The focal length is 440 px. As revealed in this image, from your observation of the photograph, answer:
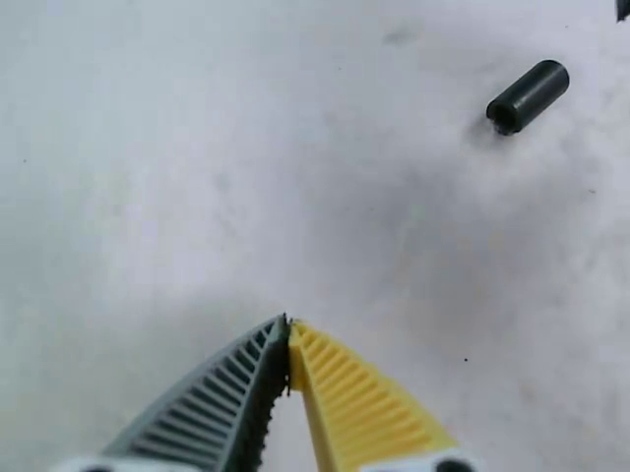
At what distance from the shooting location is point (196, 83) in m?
0.212

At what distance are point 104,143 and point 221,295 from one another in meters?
0.092

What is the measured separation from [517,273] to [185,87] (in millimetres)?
168

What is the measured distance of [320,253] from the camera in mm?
177

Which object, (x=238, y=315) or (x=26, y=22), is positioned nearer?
(x=238, y=315)

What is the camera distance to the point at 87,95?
21.1 cm

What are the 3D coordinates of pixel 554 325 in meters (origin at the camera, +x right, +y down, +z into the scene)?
(0.087, 0.033, 0.164)

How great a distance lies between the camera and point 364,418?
3.52 inches

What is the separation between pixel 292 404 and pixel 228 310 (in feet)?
0.137

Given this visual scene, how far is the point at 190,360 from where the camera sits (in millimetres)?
162

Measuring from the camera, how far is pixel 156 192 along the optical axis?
19.0 cm

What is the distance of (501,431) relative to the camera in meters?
0.150

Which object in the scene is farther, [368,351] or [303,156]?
[303,156]

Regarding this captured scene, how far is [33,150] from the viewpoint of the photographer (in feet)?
0.654

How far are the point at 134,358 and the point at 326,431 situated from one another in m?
0.101

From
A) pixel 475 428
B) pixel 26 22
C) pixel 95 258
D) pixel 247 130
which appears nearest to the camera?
pixel 475 428

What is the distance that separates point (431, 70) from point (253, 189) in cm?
10.3

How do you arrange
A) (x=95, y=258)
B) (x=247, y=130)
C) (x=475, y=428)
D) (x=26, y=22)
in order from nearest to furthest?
(x=475, y=428) → (x=95, y=258) → (x=247, y=130) → (x=26, y=22)

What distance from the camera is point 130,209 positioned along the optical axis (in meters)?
0.187

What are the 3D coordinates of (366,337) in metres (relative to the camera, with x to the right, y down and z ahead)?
(0.019, 0.037, 0.164)

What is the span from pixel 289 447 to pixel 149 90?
16.8cm

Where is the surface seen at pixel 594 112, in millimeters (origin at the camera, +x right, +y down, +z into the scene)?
(125, -56, 200)

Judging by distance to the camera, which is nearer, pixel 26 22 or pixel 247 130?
pixel 247 130
